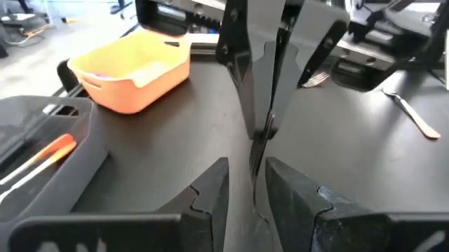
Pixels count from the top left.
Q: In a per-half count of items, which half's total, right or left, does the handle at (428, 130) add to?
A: right
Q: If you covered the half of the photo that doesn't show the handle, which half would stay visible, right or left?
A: right
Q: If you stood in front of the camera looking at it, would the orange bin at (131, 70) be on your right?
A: yes
